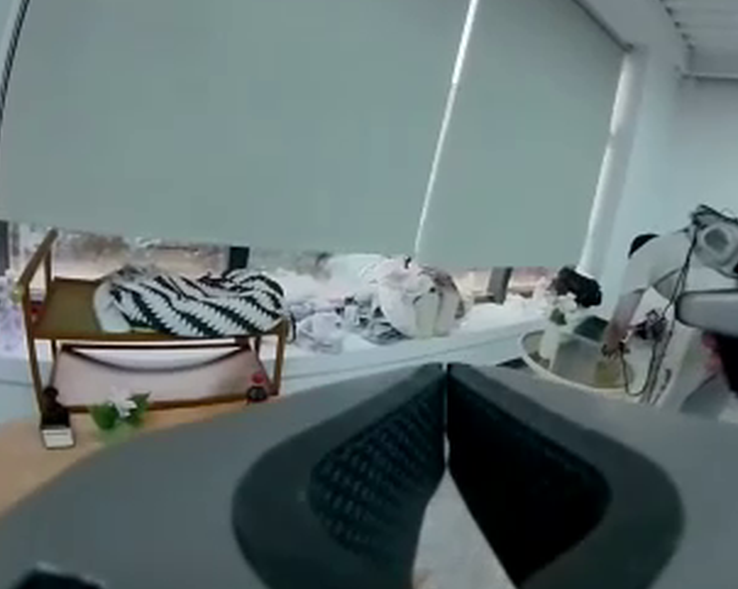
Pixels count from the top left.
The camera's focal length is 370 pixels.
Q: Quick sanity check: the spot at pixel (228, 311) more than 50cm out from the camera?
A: Yes
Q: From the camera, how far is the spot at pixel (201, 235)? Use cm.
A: 127.4cm
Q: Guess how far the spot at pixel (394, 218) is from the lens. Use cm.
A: 162.5cm
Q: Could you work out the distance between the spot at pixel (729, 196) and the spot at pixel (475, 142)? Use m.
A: 2.435m
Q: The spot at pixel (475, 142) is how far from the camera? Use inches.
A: 64.9in
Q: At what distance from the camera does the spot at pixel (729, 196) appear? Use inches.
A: 81.4in
